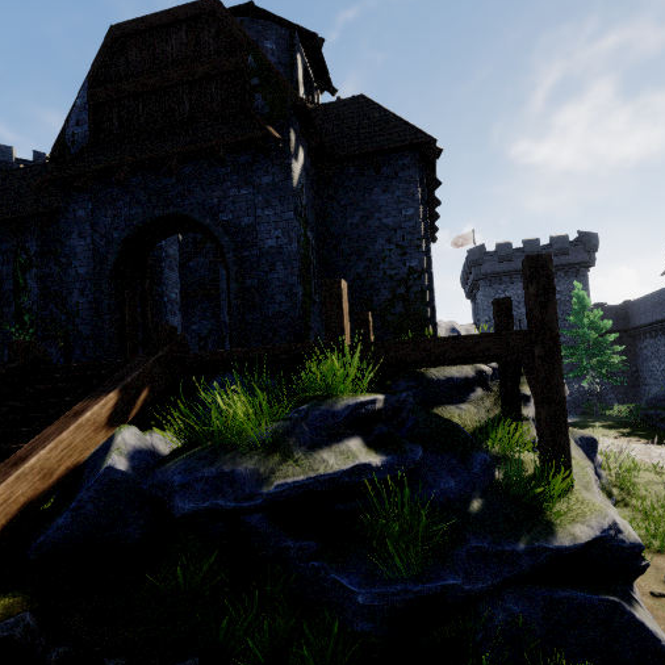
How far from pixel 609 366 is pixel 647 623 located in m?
32.5

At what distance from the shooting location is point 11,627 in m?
3.12

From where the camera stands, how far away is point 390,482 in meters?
4.68

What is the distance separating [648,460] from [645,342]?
97.0ft

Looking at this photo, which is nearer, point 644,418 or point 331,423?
point 331,423

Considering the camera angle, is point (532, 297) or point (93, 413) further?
point (532, 297)

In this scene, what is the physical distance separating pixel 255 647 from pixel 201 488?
58.8 inches

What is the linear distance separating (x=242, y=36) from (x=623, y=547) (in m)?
12.6

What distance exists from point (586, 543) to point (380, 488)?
2.48 metres

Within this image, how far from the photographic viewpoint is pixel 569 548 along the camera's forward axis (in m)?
4.39

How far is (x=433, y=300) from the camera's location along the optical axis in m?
12.4

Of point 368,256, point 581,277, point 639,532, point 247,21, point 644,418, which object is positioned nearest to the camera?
point 639,532

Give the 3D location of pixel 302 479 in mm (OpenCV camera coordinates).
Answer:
(-296, 1462, 4077)

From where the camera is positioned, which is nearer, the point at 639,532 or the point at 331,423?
the point at 331,423

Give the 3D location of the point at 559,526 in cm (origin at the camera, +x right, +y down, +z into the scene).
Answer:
(258, 221, 462)

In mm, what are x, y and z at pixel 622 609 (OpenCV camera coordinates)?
(3225, 3084, 4439)

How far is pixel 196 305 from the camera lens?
19.7 m

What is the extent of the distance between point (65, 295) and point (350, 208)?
8.07 meters

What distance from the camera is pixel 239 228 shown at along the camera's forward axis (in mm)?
10106

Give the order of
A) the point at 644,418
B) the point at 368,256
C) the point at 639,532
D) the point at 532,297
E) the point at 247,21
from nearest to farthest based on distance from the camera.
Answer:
1. the point at 532,297
2. the point at 639,532
3. the point at 368,256
4. the point at 247,21
5. the point at 644,418

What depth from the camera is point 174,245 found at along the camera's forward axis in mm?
14559

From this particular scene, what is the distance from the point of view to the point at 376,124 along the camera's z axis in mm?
13186

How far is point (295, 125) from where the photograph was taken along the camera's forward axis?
10439 mm
